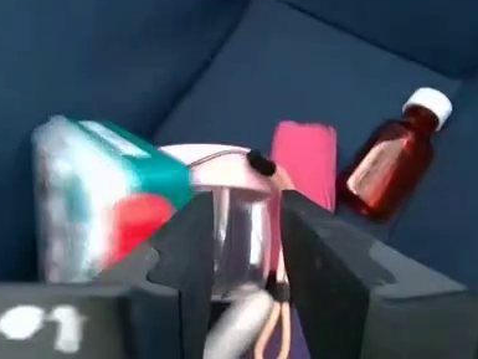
Q1. If the end effector travels 120 millimetres straight along where it's pointed, does it stop short of the white cap?
A1. Yep

Q2. does the gripper need to shift left to line up with the white cap
A2. Nope

